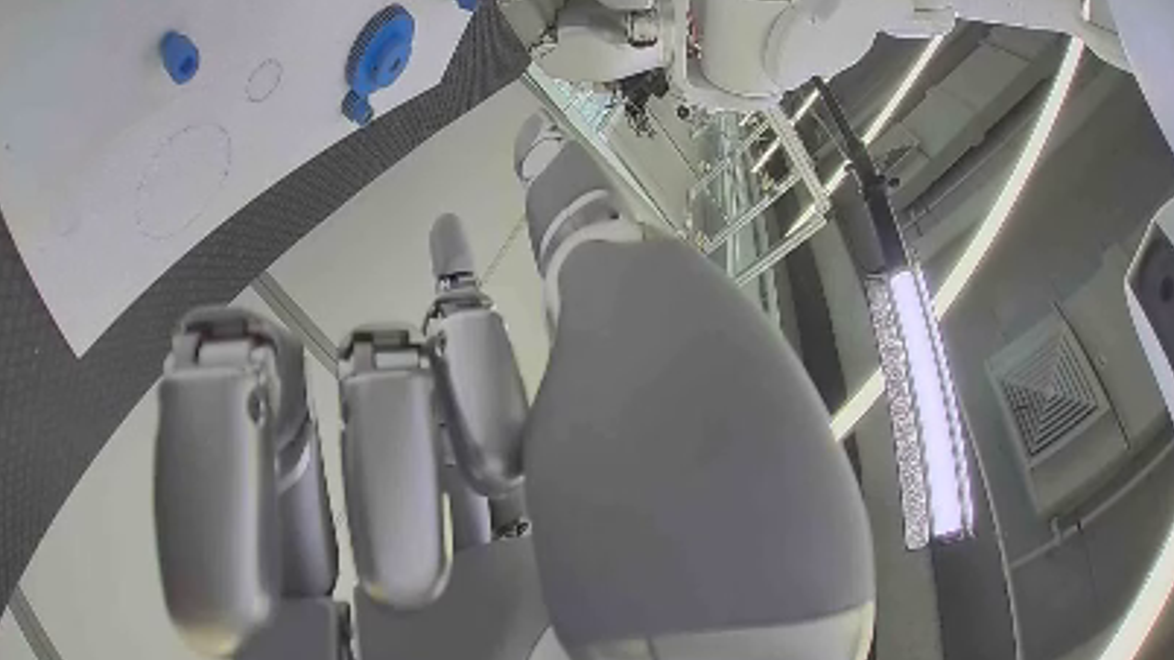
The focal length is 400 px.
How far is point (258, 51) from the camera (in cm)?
15.7
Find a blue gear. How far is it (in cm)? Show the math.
Pixel: (378, 59)
Endpoints: (342, 110), (407, 13)
Size in pixels = √((407 - 342)² + (110 - 13)²) = 117 px
True size ≈ 7.9 cm
Distance = focal length × true size / size in pixels = 400 × 7.9 / 117 = 27.0 cm
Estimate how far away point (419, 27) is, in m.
0.301
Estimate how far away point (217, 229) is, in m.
0.217
